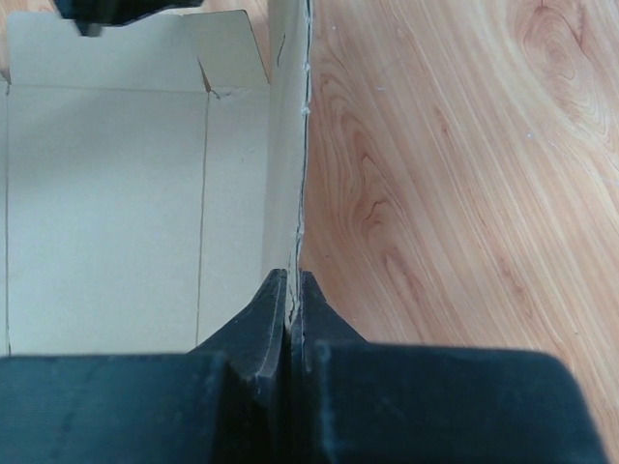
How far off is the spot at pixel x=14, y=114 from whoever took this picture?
~0.341 metres.
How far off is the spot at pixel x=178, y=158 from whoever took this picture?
~0.342 metres.
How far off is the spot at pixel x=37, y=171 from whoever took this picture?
~0.344 metres.
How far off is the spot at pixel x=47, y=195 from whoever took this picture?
~0.346 metres.
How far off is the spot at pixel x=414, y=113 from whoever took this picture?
~0.344 metres.
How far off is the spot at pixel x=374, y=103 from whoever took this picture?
~0.346 metres.
